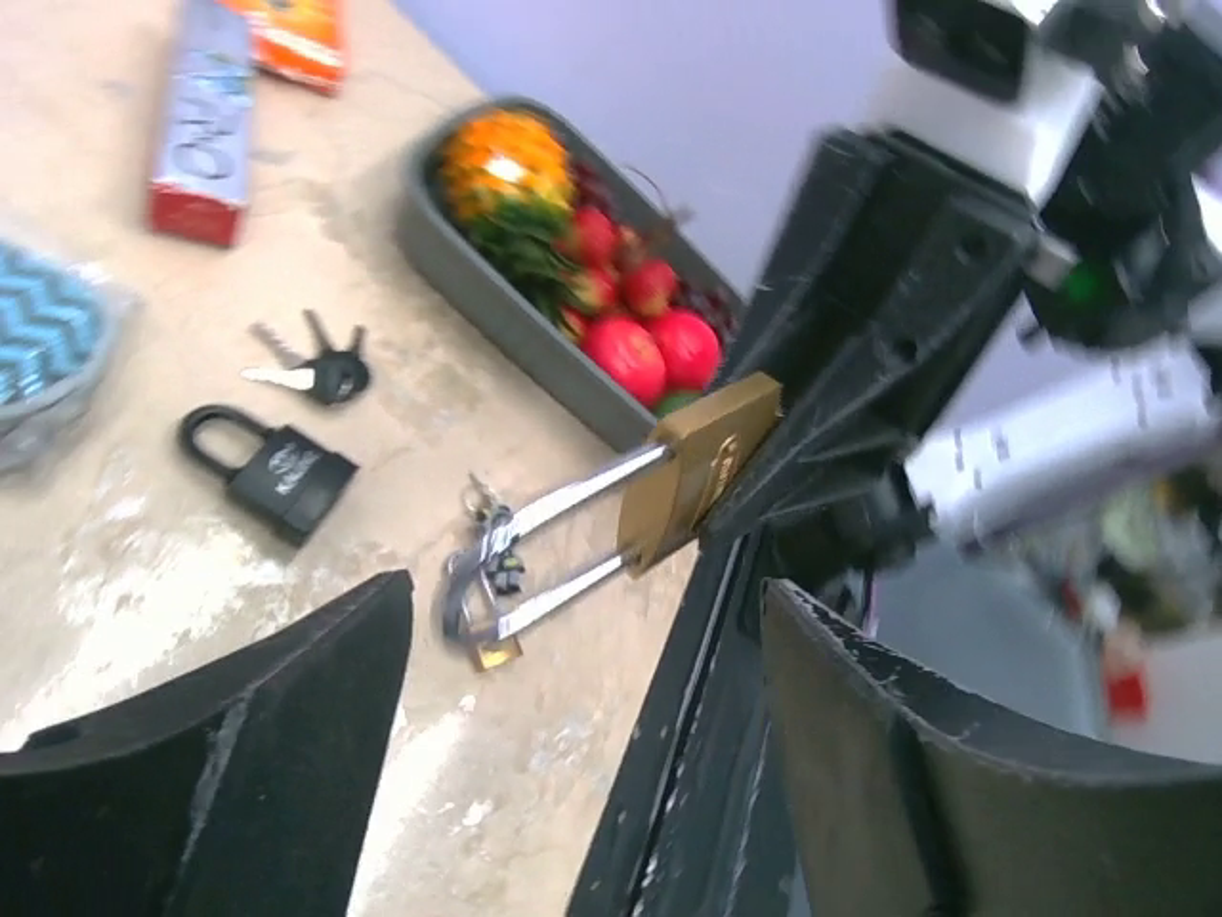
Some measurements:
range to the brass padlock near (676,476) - 205 mm
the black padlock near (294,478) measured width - 48 mm
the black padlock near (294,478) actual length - 90 mm
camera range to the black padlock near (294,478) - 398 mm
